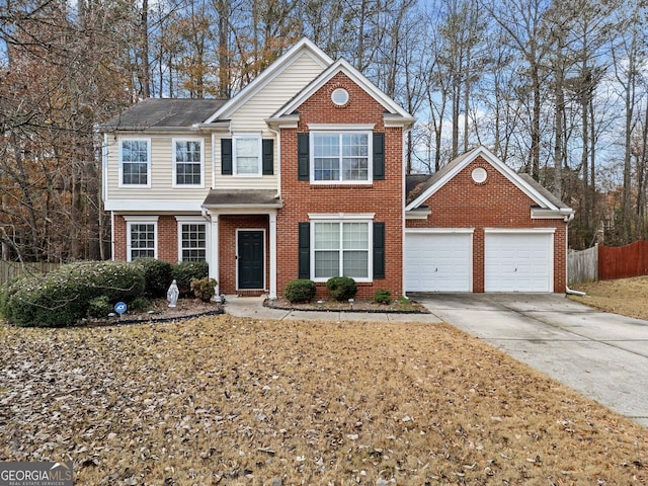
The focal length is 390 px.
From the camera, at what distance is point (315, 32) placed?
884 inches

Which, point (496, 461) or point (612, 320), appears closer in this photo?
point (496, 461)

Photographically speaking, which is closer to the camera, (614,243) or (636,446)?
(636,446)

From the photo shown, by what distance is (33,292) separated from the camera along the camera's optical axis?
29.8ft

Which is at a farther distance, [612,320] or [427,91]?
[427,91]

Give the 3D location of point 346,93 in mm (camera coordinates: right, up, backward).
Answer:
(693, 4540, -11977)

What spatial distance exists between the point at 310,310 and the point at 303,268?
1510 millimetres

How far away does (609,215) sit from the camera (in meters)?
29.3

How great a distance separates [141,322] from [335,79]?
8.73 m

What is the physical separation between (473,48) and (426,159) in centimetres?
694

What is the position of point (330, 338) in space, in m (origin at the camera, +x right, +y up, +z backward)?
(0.13, -1.92, -7.91)

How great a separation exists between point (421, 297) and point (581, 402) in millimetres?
8561

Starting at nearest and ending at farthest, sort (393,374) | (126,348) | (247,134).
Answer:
(393,374) → (126,348) → (247,134)

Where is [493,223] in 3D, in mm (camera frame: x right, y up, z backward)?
(6044, 704, -14039)

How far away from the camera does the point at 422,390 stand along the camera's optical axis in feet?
17.1

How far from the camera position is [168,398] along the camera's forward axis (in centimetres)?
493

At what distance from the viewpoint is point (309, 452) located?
376 centimetres

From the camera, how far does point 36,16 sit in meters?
4.65

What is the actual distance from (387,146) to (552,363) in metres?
7.72

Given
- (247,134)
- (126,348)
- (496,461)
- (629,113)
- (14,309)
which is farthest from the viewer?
(629,113)

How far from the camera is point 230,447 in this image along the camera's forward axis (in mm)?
3828

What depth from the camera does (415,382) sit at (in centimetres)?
548

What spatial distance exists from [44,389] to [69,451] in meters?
2.05
